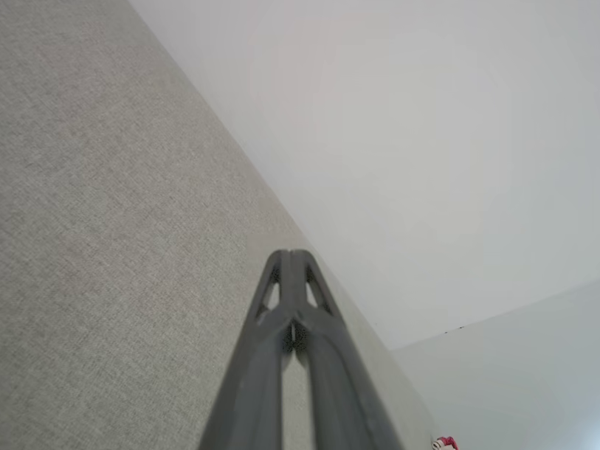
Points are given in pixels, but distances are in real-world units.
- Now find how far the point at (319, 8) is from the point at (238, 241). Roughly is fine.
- 38 cm
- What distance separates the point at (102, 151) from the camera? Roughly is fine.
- 23 cm
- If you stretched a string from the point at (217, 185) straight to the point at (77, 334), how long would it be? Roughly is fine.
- 19 cm
